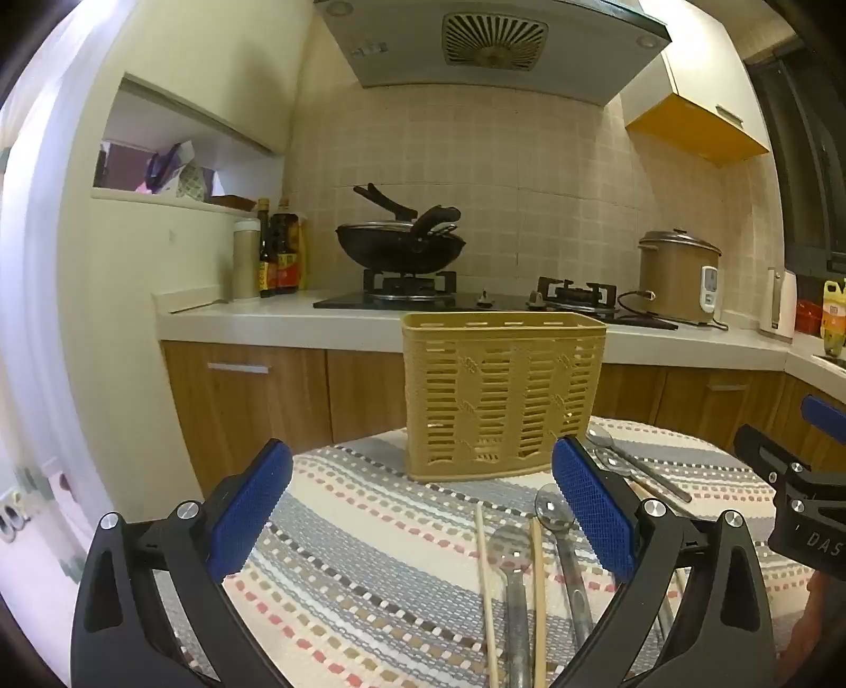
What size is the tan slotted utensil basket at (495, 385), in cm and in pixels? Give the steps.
Actual size ~ 16.1 cm
Edge pixels: (503, 312), (506, 475)
Apparent size = sqrt((506 - 503)**2 + (475 - 312)**2) = 163 px
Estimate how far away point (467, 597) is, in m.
0.16
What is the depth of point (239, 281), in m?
0.67
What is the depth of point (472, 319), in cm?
31.7
